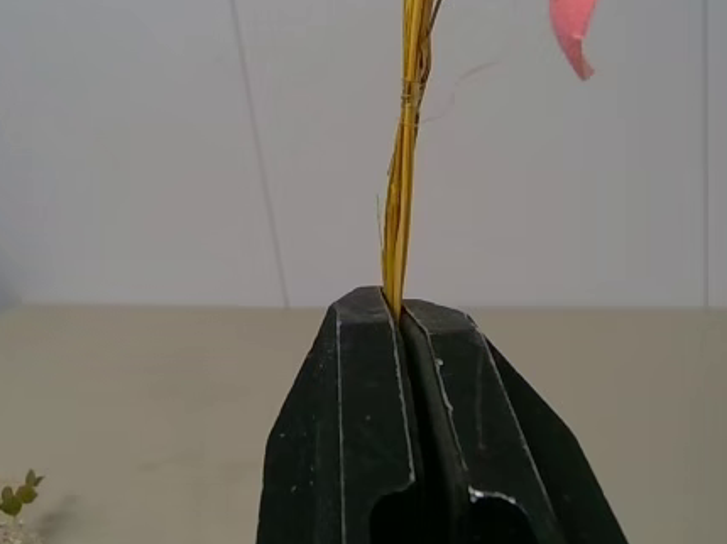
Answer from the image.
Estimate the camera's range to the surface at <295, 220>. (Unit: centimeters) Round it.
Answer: About 69 cm from the camera.
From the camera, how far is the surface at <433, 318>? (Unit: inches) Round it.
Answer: About 3 in.
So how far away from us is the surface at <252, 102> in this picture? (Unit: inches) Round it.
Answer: About 26 in.
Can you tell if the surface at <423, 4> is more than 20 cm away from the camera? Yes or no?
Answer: No
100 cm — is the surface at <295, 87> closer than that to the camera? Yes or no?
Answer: Yes
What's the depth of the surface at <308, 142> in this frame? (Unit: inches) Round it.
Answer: I'd estimate 26 in.
